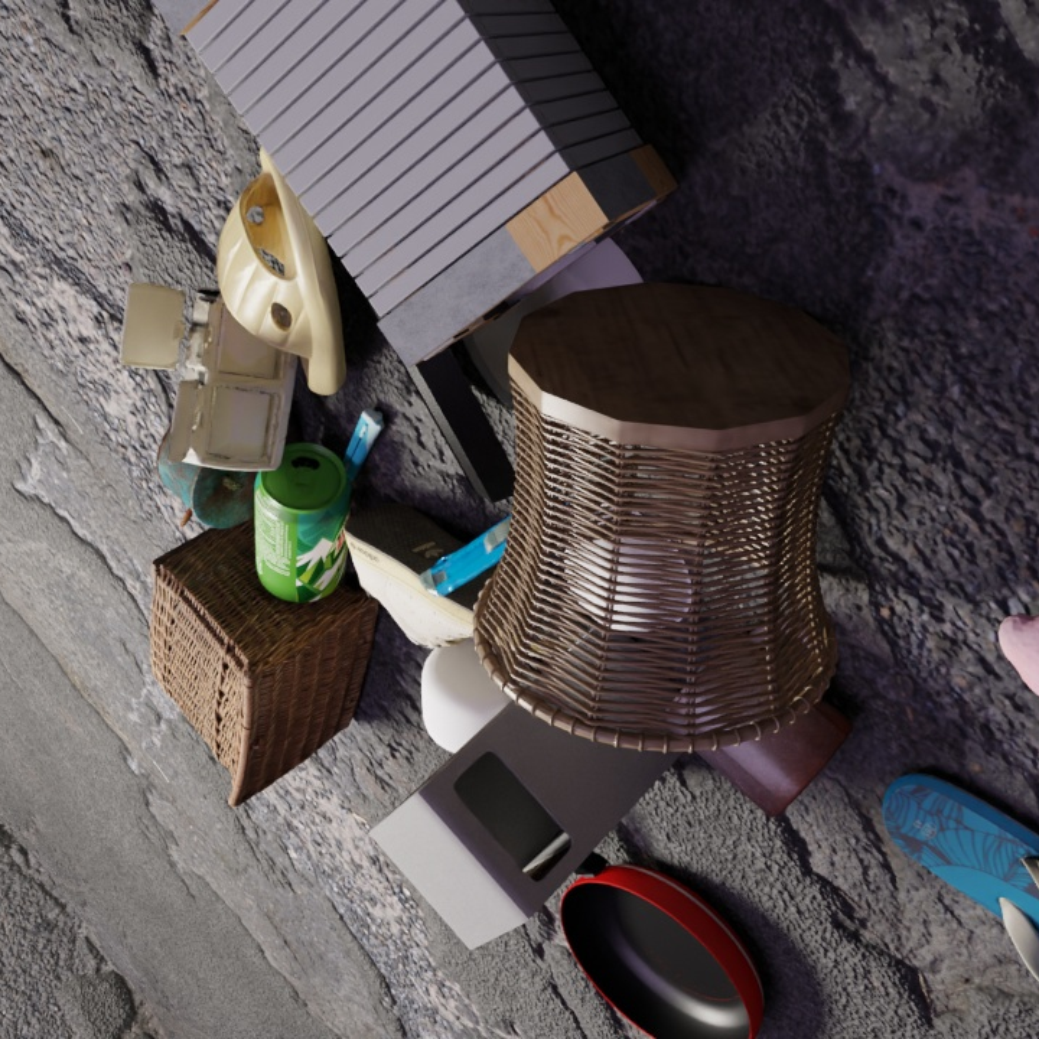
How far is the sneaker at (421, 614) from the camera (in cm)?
109.7
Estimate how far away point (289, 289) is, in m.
0.928
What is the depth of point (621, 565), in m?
0.963
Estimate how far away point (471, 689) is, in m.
1.108
